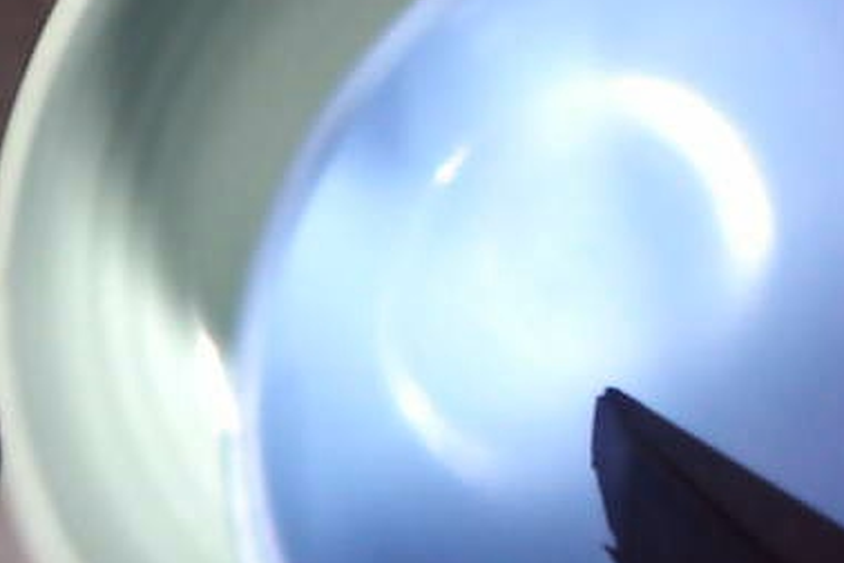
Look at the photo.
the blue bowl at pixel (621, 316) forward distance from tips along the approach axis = 6.1cm.
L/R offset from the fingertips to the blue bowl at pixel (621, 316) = 5.8cm to the right.
